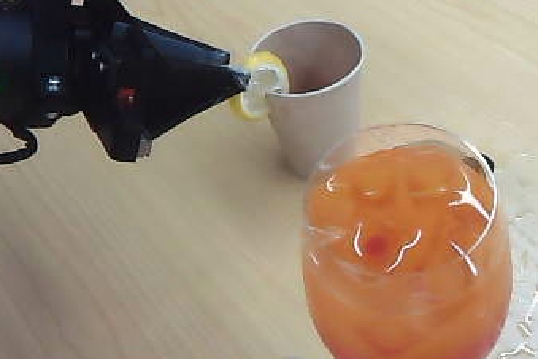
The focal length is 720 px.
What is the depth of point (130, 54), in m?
0.331
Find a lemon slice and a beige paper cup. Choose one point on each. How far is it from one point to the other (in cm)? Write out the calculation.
Lemon slice: at (269, 75), depth ≈ 43.6 cm
Beige paper cup: at (315, 115), depth ≈ 44.1 cm
Offset in the image plane ≈ 3.6 cm
Depth offset = 44.1 - 43.6 = 0.5 cm
Distance = √(offset in the image plane² + depth offset²) = √(3.6² + 0.5²) = 3.6 cm
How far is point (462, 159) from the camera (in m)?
0.258
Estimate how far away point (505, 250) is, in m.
0.246
